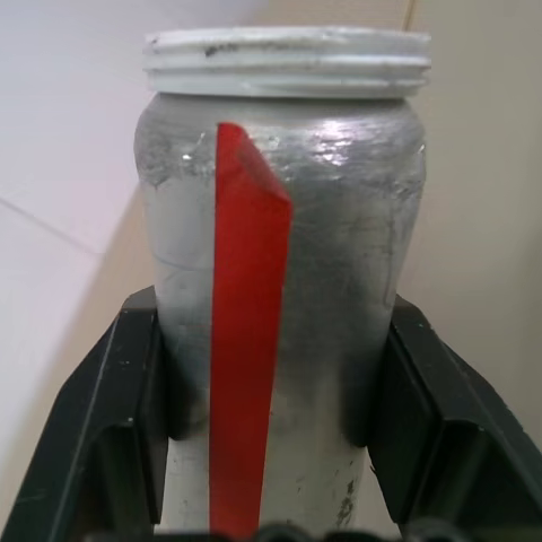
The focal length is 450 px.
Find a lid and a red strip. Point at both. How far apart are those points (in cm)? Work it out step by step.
Lid: pixel (268, 61), depth ≈ 5.5 cm
Red strip: pixel (253, 209), depth ≈ 5.7 cm
Offset in the image plane ≈ 1.8 cm
Depth offset = 5.7 - 5.5 = 0.2 cm
Straight-line distance = sqrt(offset in the image plane^2 + depth offset^2) = sqrt(1.8^2 + 0.2^2) = 1.8 cm
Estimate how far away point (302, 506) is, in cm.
7.9
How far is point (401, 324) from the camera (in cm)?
7.4
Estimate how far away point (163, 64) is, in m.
0.061
